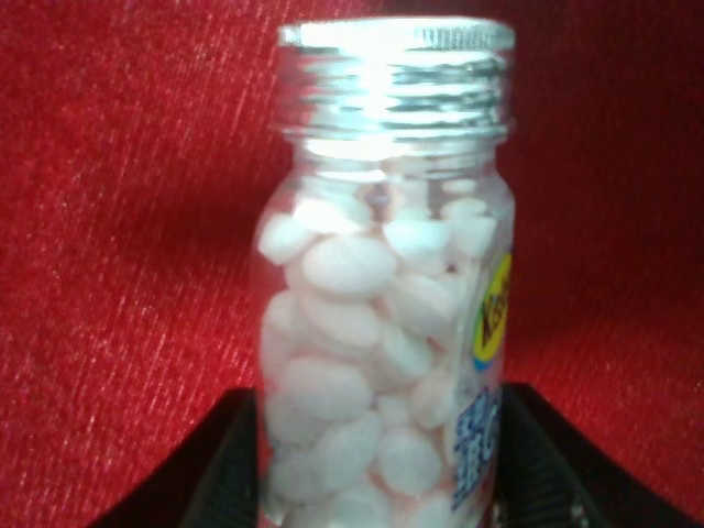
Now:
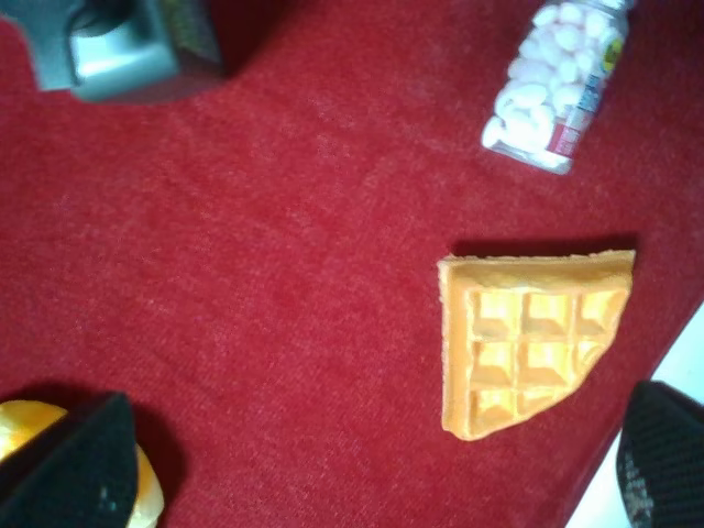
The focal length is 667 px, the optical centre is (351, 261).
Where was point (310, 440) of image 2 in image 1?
out of view
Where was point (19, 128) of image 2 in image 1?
out of view
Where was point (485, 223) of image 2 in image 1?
out of view
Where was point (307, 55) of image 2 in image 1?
out of view
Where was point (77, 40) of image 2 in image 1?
out of view
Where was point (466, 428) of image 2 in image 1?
out of view
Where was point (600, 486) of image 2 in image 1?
out of view
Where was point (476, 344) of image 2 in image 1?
out of view
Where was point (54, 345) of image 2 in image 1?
out of view
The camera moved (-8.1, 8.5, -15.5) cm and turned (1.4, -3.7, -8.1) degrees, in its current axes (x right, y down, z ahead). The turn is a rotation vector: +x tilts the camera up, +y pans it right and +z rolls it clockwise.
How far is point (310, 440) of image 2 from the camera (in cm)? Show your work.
Same point in image 1: out of view, so can't triangulate
Depth ≈ 34.6 cm
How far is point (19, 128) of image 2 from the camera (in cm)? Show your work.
Same point in image 1: out of view, so can't triangulate
Depth ≈ 30.6 cm
